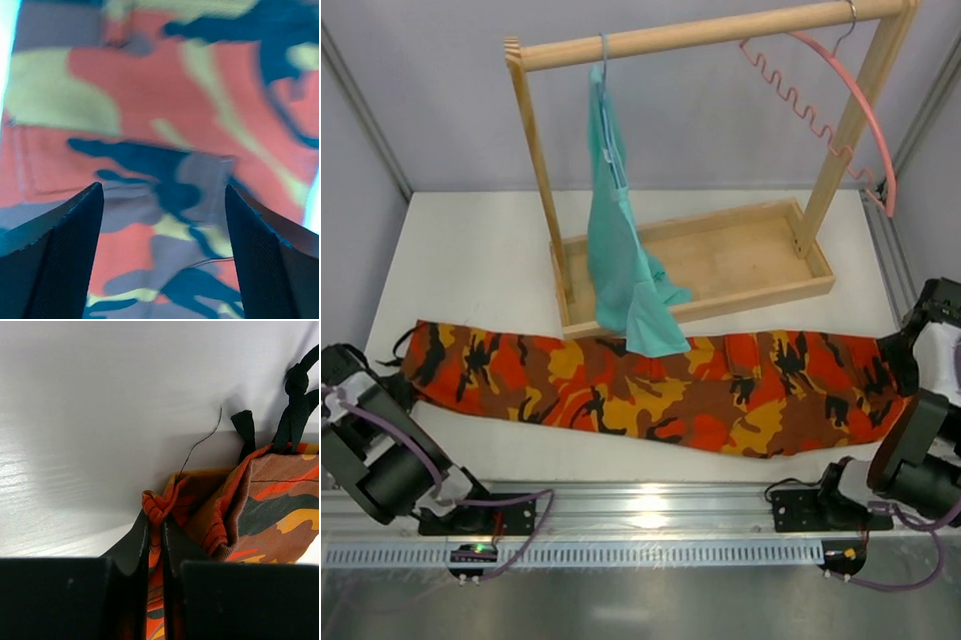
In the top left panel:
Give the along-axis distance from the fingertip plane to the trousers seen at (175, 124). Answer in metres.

About 0.038m, forward only.

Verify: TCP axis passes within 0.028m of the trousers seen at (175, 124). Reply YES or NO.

YES

